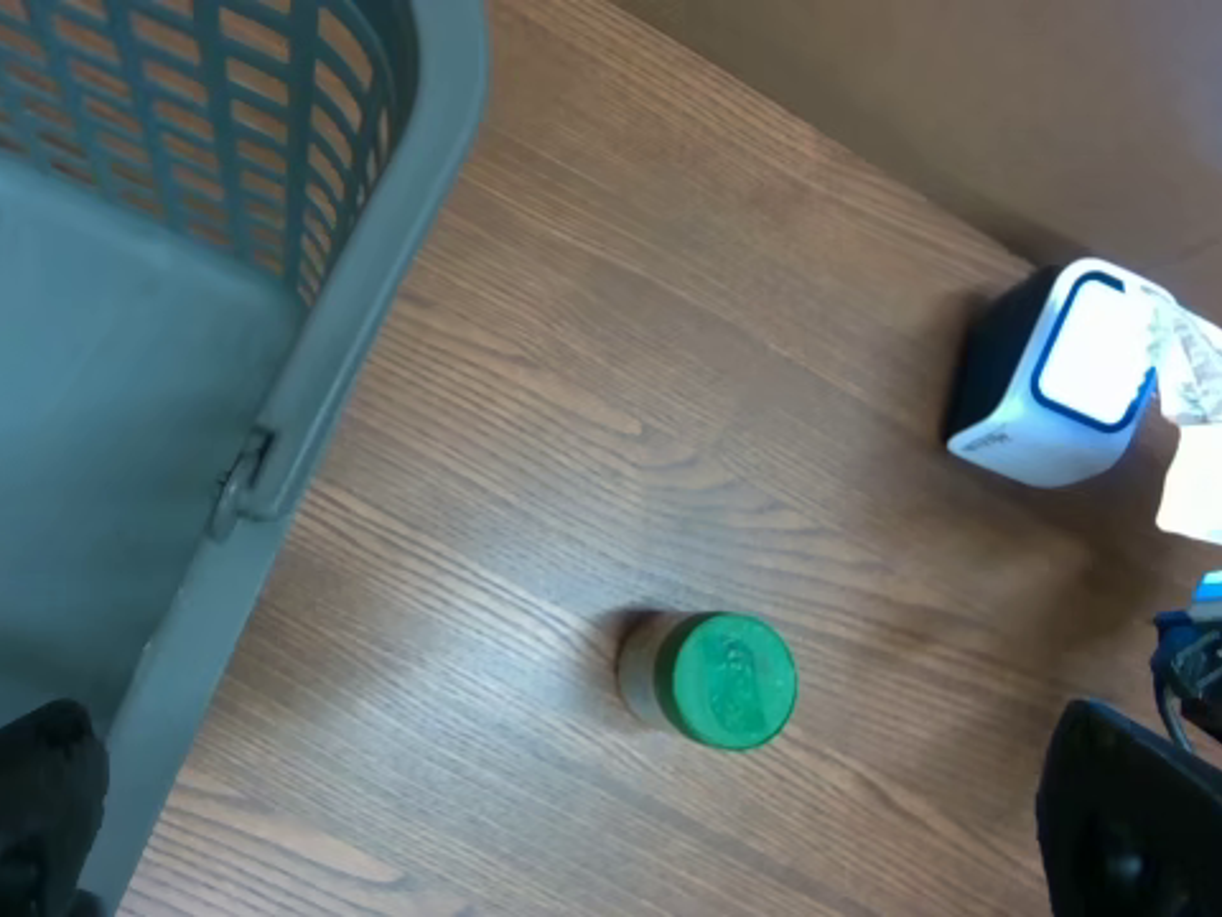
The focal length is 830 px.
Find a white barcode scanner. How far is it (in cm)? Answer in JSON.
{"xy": [1055, 380], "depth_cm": 49.1}
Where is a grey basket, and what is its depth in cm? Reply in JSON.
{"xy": [70, 205], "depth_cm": 44.9}
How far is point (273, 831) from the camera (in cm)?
42.3
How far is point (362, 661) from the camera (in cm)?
44.7
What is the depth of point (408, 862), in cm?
43.4
